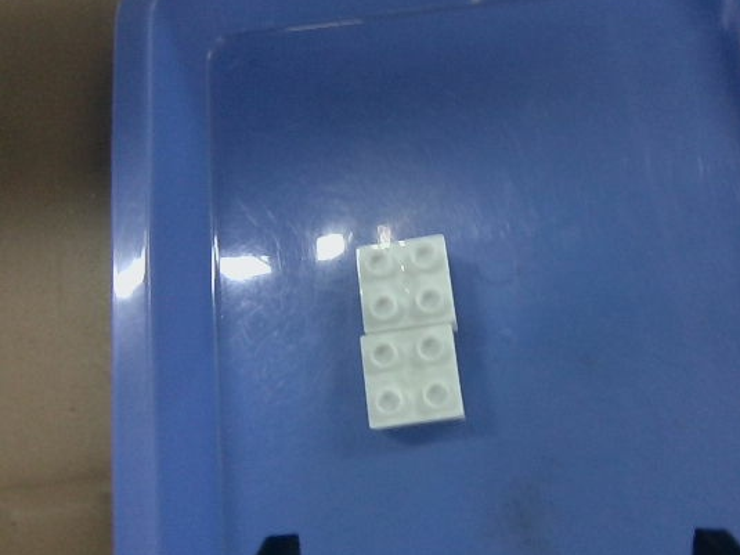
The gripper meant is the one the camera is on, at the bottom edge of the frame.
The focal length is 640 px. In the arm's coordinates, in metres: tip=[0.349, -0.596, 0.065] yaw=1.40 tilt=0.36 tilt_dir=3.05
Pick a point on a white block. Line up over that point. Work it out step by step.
White block: pixel (410, 364)
Where the gripper would land: (487, 533)
Gap right in the image ≈ -0.025 m
Gap up in the image ≈ 0.056 m
Image right, in the arm's axes = (cos(yaw), sin(yaw)) = (cos(1.40), sin(1.40)) = (0.170, 0.985)
Image up, in the arm's axes = (-sin(yaw), cos(yaw)) = (-0.985, 0.170)
Move = gap right × image right + gap up × image up = -0.025 × (0.170, 0.985) + 0.056 × (-0.985, 0.170) = (-0.059, -0.015) m
Target = tip + move = (0.349, -0.596) + (-0.059, -0.015) = (0.290, -0.611) m
Length of the move = √((-0.059)² + (-0.015)²) = 0.061 m
Lined up already (within 0.02 m)? 0.061 ≥ 0.02, so no
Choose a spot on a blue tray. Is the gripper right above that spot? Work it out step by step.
Blue tray: pixel (643, 166)
Where the gripper would land: (487, 533)
Gap right in the image ≈ 0.064 m
Gap up in the image ≈ 0.135 m
Image right, in the arm's axes = (cos(yaw), sin(yaw)) = (cos(1.40), sin(1.40)) = (0.170, 0.985)
Image up, in the arm's axes = (-sin(yaw), cos(yaw)) = (-0.985, 0.170)
Move = gap right × image right + gap up × image up = 0.064 × (0.170, 0.985) + 0.135 × (-0.985, 0.170) = (-0.122, 0.086) m
Target = tip + move = (0.349, -0.596) + (-0.122, 0.086) = (0.227, -0.510) m
Length of the move = √((-0.122)² + 0.086²) = 0.149 m
Lined up (within 0.02 m)? 0.149 ≥ 0.02, so no
